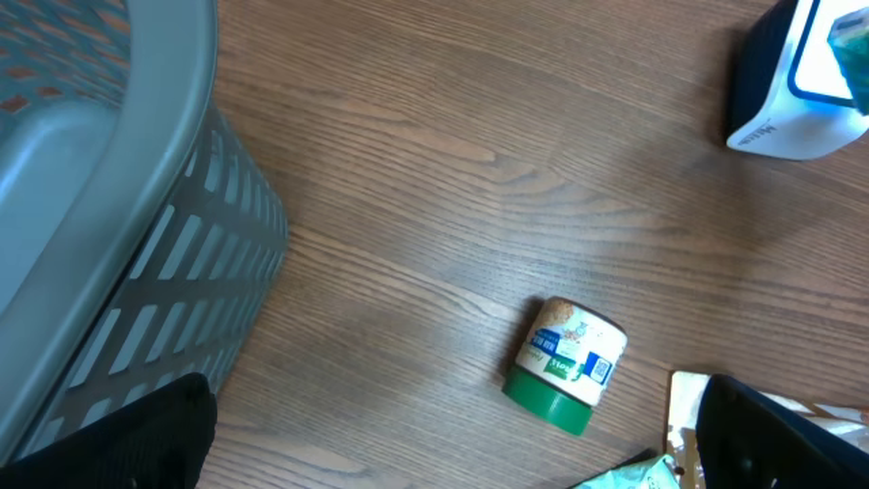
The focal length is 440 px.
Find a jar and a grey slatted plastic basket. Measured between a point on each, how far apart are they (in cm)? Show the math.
Jar: pixel (560, 374), depth ≈ 30.6 cm
Grey slatted plastic basket: pixel (143, 219), depth ≈ 9.9 cm
Difference across the image ≈ 18.0 cm
Depth difference = 30.6 − 9.9 = 20.7 cm
Distance = √(difference across the image² + depth difference²) = √(18.0² + 20.7²) = 27.4 cm
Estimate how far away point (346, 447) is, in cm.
35.5
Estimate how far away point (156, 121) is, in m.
0.098
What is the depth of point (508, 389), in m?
0.325
